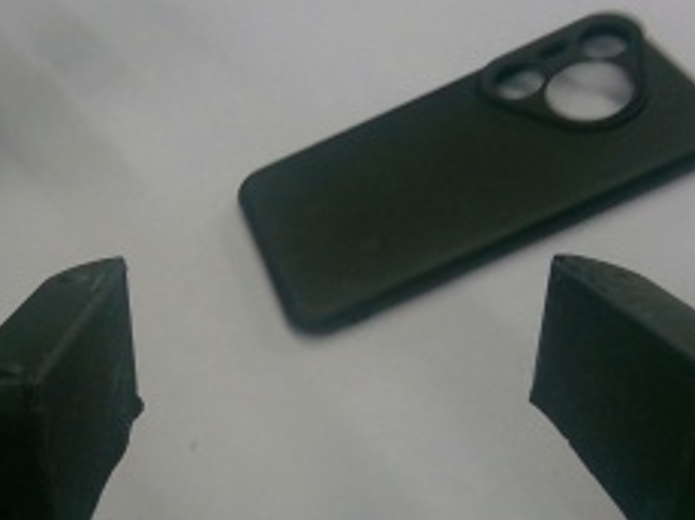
Point to a phone, then give the depth in inches.
column 482, row 160, 9 inches
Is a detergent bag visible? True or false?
False
